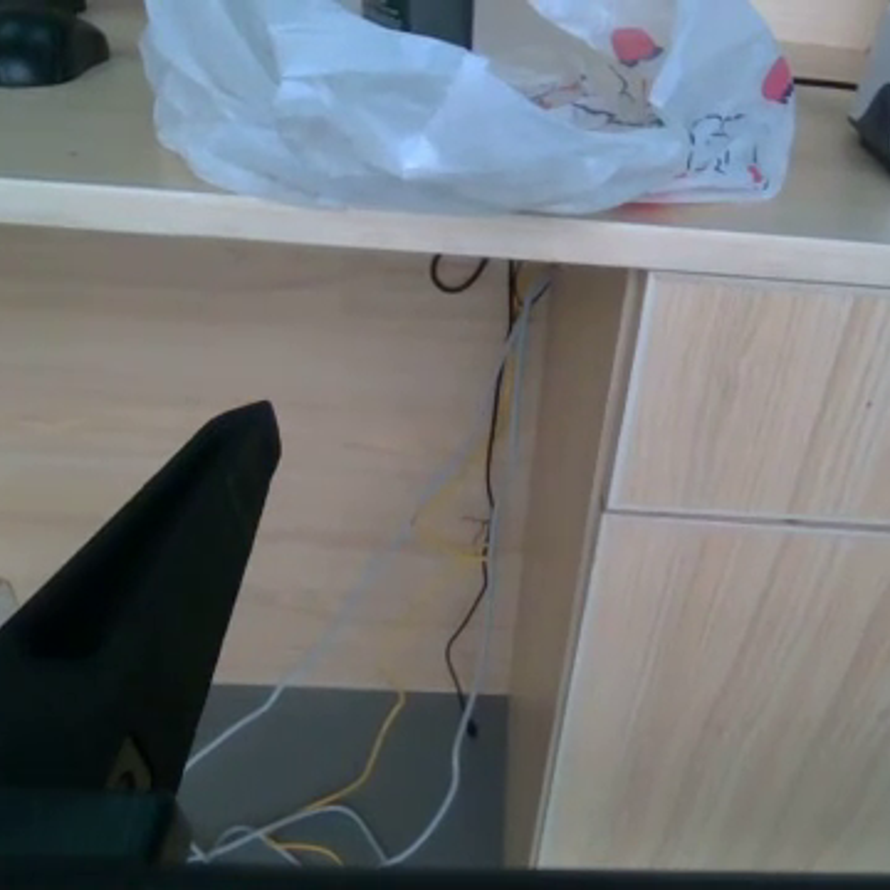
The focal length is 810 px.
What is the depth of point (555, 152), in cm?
24.5
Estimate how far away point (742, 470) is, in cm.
42.5
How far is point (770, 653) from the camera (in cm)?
51.4
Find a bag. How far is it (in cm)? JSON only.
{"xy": [322, 110], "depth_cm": 23.3}
